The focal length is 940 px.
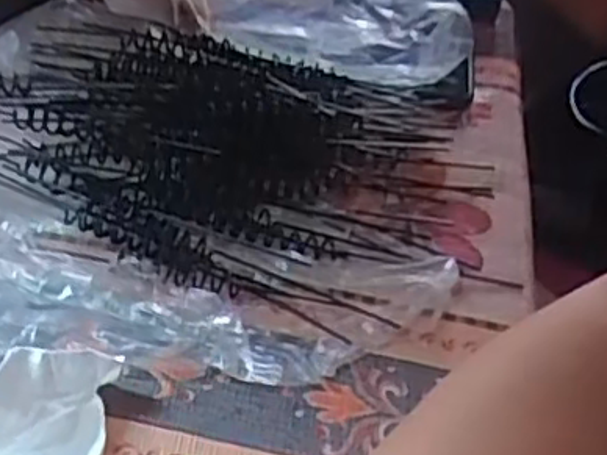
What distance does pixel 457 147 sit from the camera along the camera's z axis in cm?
52.4

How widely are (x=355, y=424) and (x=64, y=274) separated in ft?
0.45

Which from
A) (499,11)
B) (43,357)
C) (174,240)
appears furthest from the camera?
(499,11)

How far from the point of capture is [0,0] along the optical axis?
56.0 cm

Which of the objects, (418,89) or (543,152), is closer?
(418,89)

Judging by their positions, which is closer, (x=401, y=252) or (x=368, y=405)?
(x=368, y=405)

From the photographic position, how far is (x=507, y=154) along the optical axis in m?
0.54

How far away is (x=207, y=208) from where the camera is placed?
44.4 centimetres

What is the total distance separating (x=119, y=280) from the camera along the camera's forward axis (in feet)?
1.30

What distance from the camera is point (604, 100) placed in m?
0.78

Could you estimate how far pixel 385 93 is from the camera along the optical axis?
539 mm

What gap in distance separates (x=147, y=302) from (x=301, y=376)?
72 millimetres

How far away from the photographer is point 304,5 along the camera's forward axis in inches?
22.25

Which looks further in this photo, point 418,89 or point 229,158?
point 418,89

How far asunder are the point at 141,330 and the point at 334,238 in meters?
0.11

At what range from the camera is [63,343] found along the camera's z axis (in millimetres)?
382

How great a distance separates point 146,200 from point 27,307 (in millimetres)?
84

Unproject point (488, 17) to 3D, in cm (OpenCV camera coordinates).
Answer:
(12.0, -13.7, 64.6)

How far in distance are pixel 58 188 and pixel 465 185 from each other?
0.690 feet

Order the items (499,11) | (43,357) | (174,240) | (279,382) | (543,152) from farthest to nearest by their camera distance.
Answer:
1. (543,152)
2. (499,11)
3. (174,240)
4. (279,382)
5. (43,357)

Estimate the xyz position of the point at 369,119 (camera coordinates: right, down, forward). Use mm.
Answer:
(34, -57, 508)

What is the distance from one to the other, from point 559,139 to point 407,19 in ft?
0.78

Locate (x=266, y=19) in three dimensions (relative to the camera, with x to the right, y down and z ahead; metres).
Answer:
(-0.022, -0.123, 0.566)
